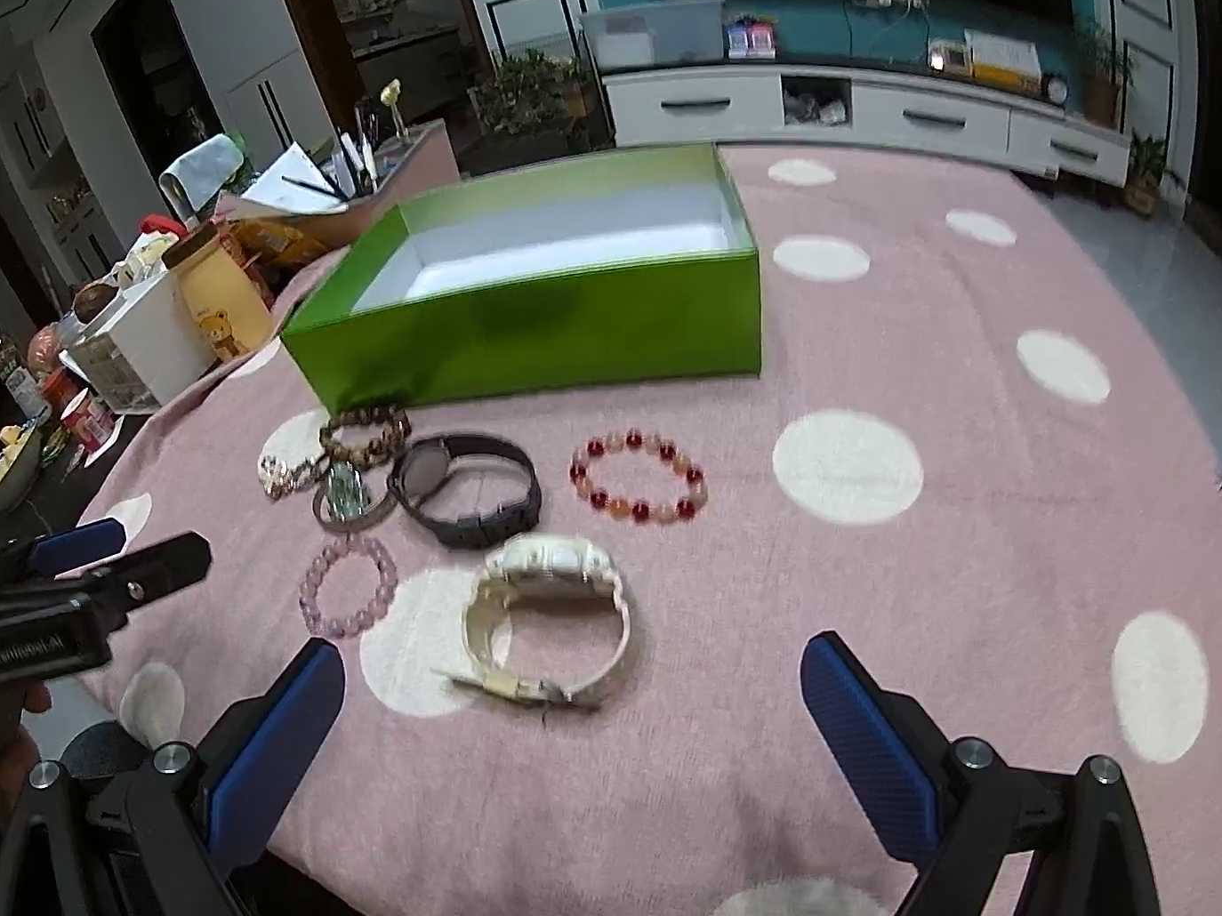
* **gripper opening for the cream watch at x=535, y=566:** 62 millimeters
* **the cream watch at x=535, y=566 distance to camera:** 187 millimeters
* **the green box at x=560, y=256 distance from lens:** 415 millimeters
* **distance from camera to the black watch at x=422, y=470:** 260 millimeters
